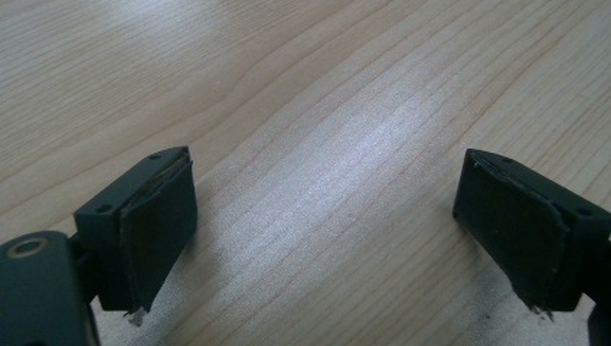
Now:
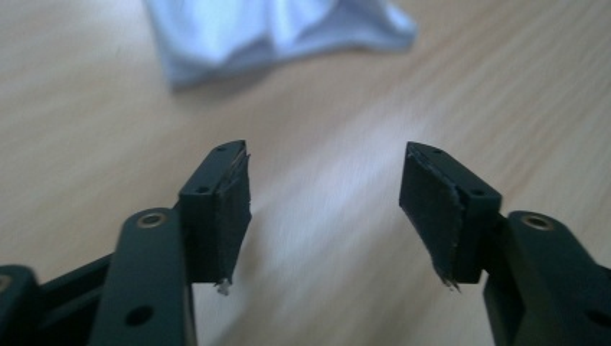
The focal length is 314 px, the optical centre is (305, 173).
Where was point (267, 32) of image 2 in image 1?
out of view
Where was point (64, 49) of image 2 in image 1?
out of view
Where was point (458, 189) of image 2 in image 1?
on the gripper
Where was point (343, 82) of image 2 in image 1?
out of view
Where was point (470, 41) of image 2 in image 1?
out of view
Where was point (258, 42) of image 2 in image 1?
out of view
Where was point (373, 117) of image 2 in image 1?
out of view
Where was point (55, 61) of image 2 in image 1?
out of view
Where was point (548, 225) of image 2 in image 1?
on the gripper
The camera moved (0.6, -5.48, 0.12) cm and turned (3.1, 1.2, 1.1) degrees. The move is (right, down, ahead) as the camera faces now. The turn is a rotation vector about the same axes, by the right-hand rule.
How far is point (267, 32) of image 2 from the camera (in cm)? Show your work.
Match in image 1: out of view, so can't triangulate
Depth ~ 16.2 cm
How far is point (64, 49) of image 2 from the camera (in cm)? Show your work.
Match in image 1: out of view, so can't triangulate
Depth ~ 16.7 cm
